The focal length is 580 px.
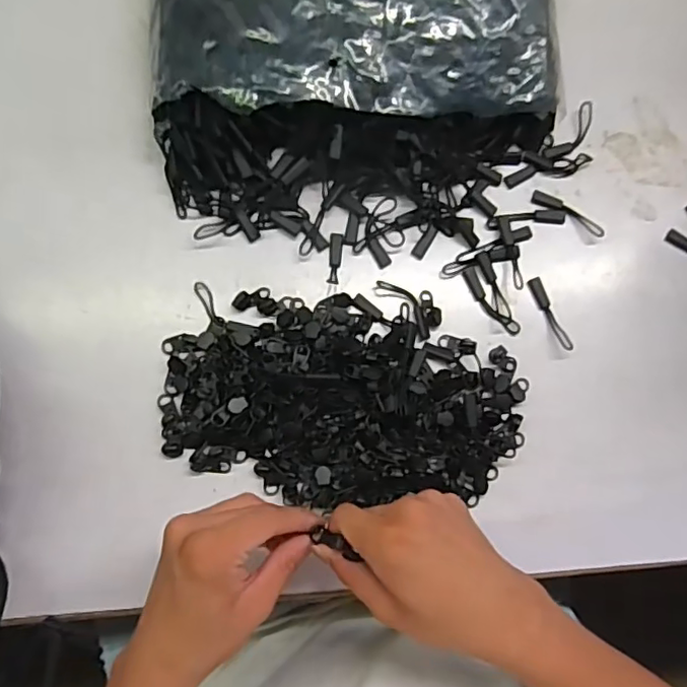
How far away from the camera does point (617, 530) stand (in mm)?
402

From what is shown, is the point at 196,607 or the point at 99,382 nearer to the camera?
the point at 196,607

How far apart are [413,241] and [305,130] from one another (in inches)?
4.23

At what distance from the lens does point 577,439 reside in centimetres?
41.4

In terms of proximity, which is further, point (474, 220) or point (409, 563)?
point (474, 220)

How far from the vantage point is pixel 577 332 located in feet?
1.40

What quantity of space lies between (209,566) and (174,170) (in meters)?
0.28

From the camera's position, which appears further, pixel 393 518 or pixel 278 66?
pixel 278 66

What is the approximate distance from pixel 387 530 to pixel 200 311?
8.42 inches

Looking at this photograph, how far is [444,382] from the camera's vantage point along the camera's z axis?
1.345 ft

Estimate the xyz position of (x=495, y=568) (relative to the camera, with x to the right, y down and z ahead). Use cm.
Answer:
(8.3, 12.3, 30.3)

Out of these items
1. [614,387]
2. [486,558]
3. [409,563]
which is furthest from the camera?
[614,387]

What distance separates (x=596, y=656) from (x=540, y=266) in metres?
0.27

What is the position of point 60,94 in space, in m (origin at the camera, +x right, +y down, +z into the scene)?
(-0.199, -0.174, 0.449)

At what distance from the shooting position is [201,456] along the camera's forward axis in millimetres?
397

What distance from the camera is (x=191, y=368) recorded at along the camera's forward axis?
0.41m

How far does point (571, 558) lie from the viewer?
0.40 metres

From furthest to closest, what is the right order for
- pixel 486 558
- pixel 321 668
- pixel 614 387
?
1. pixel 614 387
2. pixel 321 668
3. pixel 486 558

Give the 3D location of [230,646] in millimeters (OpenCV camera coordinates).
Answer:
(-59, 160, 298)

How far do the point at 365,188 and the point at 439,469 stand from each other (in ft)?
0.69

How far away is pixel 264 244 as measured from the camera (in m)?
0.43

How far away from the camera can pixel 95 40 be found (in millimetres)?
459

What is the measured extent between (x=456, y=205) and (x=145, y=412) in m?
0.27
